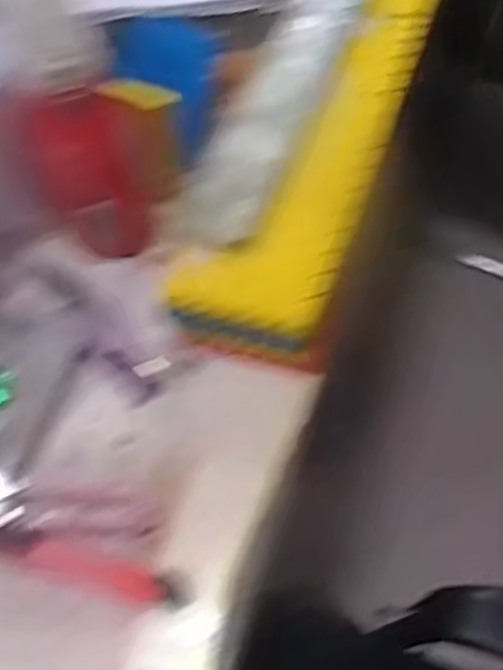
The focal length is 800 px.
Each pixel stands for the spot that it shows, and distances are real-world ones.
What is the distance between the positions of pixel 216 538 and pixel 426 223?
107.4 cm

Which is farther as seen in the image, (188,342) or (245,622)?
(188,342)

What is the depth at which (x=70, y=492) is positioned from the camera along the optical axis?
401 millimetres

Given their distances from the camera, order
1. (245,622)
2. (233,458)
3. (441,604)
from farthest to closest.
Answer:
(441,604) > (233,458) > (245,622)

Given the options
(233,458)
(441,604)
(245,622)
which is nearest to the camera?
(245,622)

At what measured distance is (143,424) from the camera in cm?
43.8

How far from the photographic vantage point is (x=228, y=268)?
0.414 m

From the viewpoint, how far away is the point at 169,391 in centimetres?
44.5

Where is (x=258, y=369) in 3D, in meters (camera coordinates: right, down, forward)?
(0.005, 0.020, 0.442)

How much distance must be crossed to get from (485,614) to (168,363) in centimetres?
24.8

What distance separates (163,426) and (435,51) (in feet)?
2.552

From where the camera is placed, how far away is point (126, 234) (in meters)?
0.492

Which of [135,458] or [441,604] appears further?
[441,604]

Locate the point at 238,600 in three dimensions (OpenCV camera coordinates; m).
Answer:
(-0.006, 0.127, 0.380)

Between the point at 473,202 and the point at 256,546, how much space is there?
1.060m

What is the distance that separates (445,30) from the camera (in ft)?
3.331

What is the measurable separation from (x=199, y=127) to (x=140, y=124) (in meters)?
0.040

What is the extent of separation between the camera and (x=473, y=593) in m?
0.490

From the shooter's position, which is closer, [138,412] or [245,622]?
[245,622]

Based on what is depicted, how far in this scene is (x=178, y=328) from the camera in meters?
0.449

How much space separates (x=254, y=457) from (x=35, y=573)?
0.390 ft

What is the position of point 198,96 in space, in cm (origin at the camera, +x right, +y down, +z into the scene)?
(-3.1, -14.4, 49.5)

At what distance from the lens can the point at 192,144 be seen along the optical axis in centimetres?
49.7
